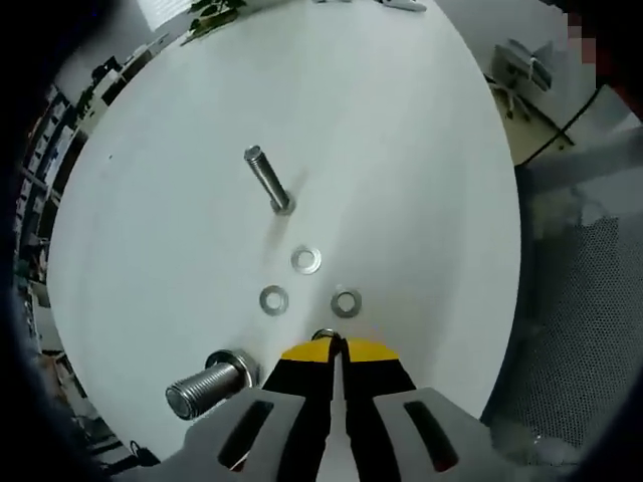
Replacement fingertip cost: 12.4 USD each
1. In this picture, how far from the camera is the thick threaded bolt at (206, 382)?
7.6 cm or so.
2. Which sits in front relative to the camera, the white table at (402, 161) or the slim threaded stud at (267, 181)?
The slim threaded stud is closest.
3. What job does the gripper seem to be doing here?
Picking up small metal hardware
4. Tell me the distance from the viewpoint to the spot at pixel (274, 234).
The depth is 14.1 cm.
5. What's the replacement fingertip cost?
12.4 USD each
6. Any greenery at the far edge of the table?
Yes, there's a green plant at the far edge.
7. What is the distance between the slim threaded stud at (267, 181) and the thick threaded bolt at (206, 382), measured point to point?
About 11.2 cm apart.
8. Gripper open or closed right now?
The gripper looks closed, with its tips together.
